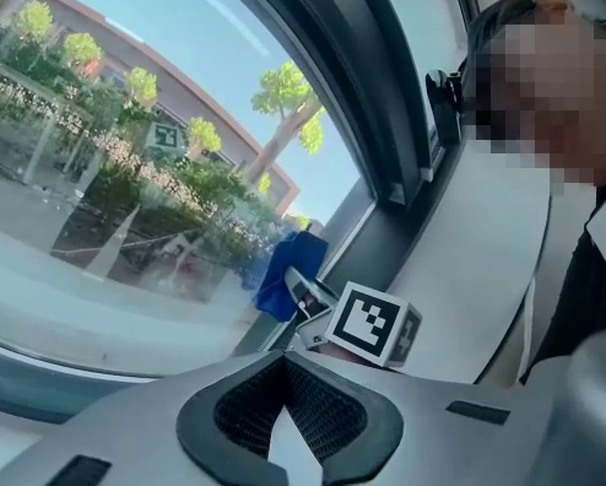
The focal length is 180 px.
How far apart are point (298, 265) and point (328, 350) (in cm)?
13.6

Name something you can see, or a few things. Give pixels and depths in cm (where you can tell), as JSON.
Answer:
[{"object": "cloth", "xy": [279, 274], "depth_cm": 28.7}, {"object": "glass", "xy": [66, 182]}]

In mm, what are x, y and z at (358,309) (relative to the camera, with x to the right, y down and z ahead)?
(55, 64, 172)

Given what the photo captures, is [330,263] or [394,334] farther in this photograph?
[330,263]

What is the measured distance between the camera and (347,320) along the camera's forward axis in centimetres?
17.3

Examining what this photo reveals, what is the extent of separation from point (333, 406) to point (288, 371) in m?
0.034

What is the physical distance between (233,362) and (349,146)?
369 mm

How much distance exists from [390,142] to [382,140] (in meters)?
0.023

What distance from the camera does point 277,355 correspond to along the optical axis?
9.2 cm

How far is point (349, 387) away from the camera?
0.064 meters

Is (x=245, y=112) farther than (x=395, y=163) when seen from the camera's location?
No

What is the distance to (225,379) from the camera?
0.203ft

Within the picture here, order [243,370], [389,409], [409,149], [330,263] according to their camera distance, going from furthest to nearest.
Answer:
1. [330,263]
2. [409,149]
3. [243,370]
4. [389,409]

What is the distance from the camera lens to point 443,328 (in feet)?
0.989

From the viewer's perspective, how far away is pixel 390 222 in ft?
1.311

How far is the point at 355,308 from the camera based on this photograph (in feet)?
0.573

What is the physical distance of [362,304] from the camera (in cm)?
17.3

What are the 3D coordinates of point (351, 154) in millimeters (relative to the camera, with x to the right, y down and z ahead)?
(96, -172, 345)
